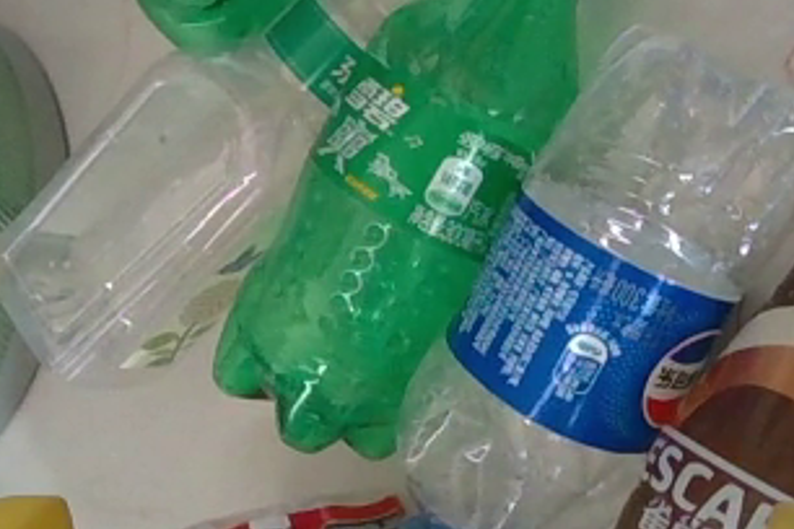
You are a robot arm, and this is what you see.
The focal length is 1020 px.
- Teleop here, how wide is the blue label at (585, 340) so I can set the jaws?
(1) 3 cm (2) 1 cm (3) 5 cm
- (3) 5 cm
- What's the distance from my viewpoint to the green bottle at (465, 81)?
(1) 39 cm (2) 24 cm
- (2) 24 cm
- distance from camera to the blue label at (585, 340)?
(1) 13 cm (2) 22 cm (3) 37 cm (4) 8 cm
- (2) 22 cm
